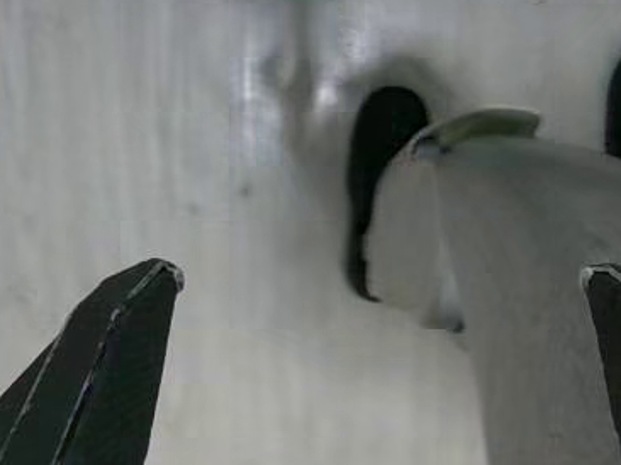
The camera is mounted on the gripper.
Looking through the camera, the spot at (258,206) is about 61 centimeters away.
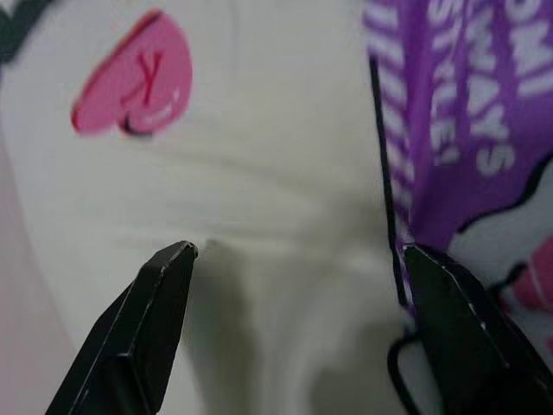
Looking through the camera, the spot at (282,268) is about 12 centimeters away.
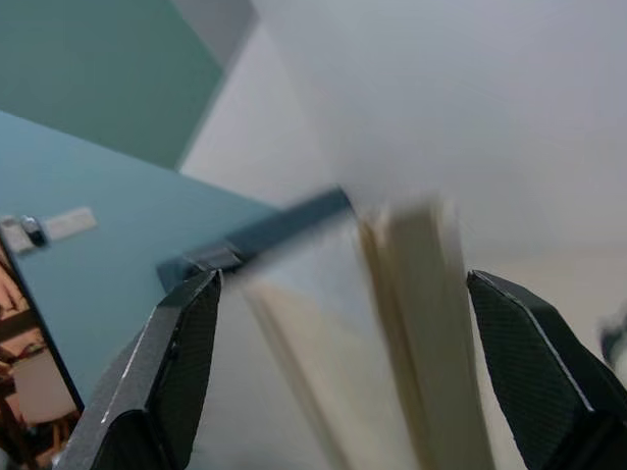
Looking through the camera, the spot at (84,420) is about 7 centimeters away.
